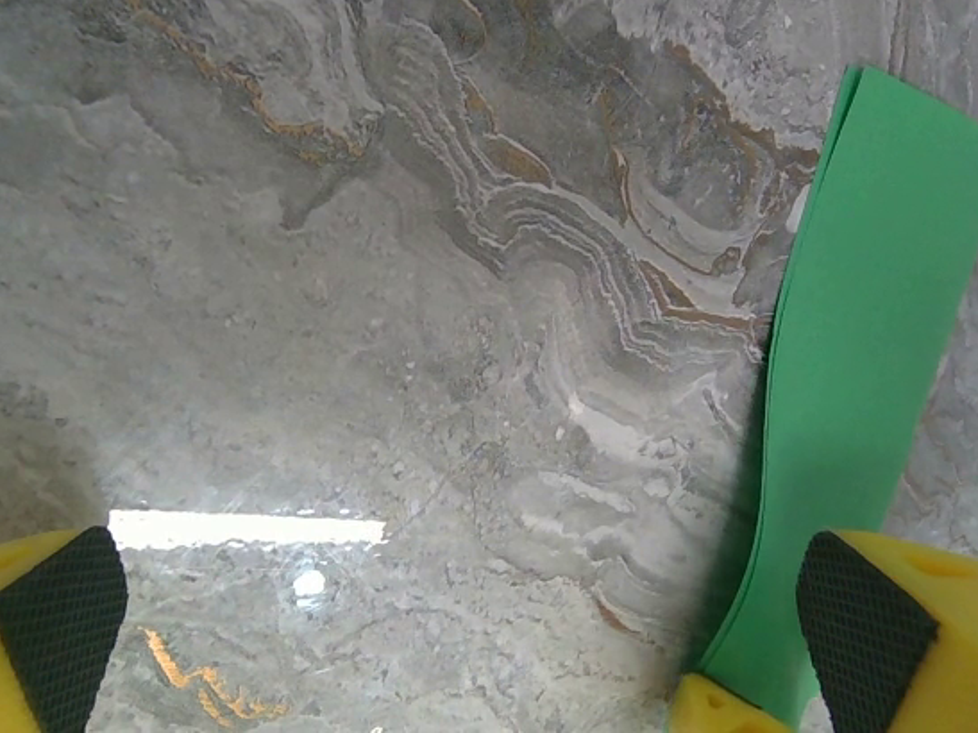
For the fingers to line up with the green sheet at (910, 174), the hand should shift 12.5 cm to the right.
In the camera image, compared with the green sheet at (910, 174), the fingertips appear lower.
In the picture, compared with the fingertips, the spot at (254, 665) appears lower.
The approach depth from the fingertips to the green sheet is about 12.1 cm.
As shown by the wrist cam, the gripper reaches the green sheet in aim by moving up.
